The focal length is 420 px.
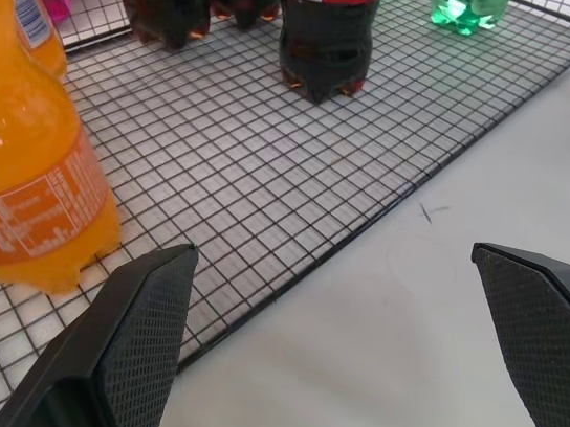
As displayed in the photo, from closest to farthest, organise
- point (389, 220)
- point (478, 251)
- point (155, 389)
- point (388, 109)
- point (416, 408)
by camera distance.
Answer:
1. point (155, 389)
2. point (478, 251)
3. point (416, 408)
4. point (389, 220)
5. point (388, 109)

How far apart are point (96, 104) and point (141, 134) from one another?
5.1cm

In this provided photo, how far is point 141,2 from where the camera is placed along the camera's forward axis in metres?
0.289

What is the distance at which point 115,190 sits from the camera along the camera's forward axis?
0.772 ft

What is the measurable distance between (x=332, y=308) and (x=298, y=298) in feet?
0.052

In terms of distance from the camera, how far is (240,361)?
167 mm

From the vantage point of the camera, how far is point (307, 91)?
276mm

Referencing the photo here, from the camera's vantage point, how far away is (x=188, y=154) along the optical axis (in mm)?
253

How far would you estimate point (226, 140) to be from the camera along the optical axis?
0.260 meters

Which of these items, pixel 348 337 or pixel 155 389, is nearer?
pixel 155 389

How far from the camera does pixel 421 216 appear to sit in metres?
0.217

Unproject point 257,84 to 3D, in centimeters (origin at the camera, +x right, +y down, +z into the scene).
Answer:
(-2.0, -9.4, 30.2)

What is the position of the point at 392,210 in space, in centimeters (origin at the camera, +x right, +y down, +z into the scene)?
(5.7, -0.1, 21.9)

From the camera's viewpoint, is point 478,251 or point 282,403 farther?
point 282,403

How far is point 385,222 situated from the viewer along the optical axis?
8.45 inches

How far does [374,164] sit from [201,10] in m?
0.179

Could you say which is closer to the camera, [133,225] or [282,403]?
[282,403]

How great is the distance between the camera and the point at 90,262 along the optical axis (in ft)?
0.662

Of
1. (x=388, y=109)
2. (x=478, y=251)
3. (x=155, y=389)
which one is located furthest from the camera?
(x=388, y=109)

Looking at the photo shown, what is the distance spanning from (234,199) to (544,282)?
0.567 ft

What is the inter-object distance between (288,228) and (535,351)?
146 millimetres

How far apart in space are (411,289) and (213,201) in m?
0.112

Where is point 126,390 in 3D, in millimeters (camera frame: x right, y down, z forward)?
(-25, 28, 65)
